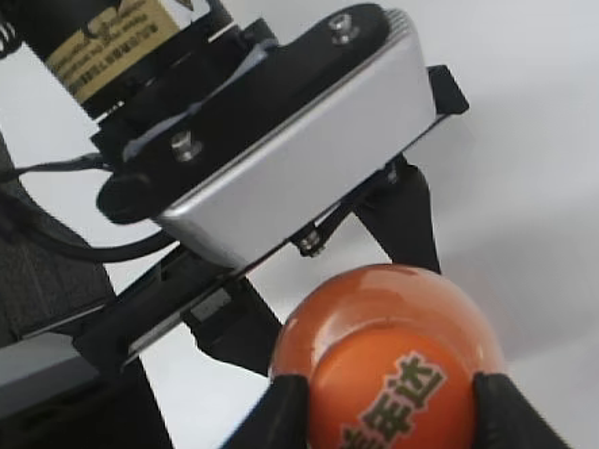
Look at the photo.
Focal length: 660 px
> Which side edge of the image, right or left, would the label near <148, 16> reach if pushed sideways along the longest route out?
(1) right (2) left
1
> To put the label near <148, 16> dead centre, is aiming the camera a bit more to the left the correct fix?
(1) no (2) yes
2
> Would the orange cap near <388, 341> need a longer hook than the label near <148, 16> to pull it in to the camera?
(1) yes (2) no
2
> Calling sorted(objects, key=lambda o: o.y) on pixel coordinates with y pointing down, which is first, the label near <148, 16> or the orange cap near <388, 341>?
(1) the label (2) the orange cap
1
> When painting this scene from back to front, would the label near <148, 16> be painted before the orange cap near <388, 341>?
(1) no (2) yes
2
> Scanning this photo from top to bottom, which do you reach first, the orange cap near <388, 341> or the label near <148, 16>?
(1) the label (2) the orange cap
1
